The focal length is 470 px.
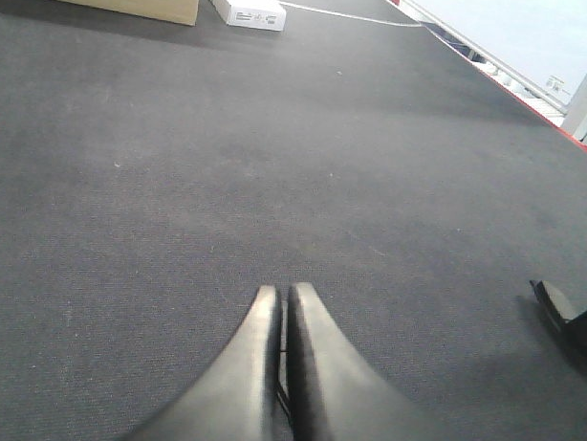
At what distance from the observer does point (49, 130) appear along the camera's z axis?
22.10 inches

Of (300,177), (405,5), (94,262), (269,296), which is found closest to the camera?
(269,296)

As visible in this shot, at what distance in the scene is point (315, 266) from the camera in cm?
49.3

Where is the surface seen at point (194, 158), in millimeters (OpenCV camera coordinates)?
(-125, -79, 593)

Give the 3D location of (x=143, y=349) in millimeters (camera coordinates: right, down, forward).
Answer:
(-115, 99, 369)

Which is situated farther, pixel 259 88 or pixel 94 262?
pixel 259 88

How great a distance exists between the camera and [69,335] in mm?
362

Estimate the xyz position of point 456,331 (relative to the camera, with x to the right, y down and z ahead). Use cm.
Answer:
(15.9, 10.8, 47.2)

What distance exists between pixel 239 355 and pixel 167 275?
0.364 m

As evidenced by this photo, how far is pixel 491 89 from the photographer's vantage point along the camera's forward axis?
3.744 feet

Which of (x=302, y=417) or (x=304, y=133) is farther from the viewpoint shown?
(x=304, y=133)

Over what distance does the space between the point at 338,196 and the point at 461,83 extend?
2.235 ft

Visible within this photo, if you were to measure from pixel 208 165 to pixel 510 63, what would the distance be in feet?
3.188

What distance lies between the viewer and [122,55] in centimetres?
78.3

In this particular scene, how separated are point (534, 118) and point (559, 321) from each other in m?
0.693

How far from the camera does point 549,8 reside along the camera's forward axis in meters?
1.101

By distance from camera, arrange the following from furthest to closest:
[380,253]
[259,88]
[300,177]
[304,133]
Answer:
[259,88] > [304,133] > [300,177] > [380,253]

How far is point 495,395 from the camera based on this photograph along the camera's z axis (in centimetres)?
42.5

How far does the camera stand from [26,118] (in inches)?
22.44

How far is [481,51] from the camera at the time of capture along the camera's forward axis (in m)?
1.309

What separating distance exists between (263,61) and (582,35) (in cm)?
69.3

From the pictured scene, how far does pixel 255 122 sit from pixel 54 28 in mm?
410

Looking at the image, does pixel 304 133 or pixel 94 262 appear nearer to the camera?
pixel 94 262
